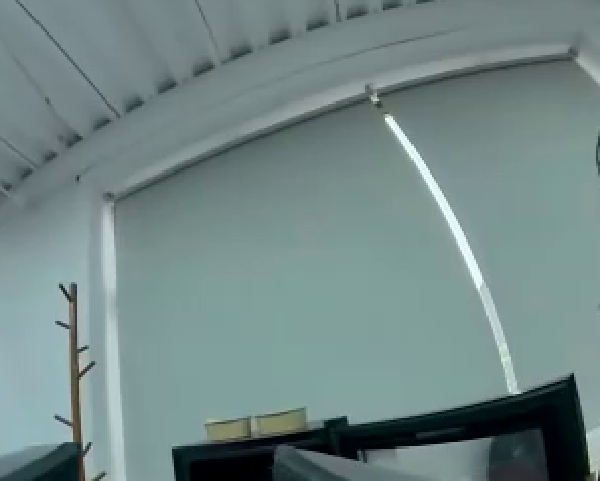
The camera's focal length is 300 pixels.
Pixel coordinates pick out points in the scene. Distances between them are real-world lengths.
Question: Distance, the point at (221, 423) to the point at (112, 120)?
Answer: 190.0 cm.

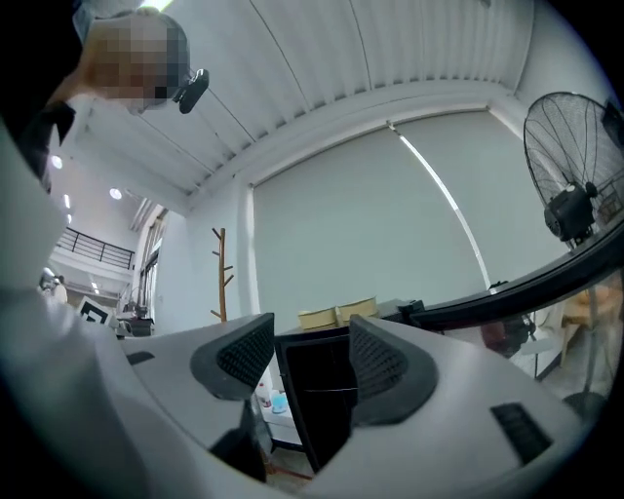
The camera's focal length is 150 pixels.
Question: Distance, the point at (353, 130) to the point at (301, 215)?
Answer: 104.6 cm.

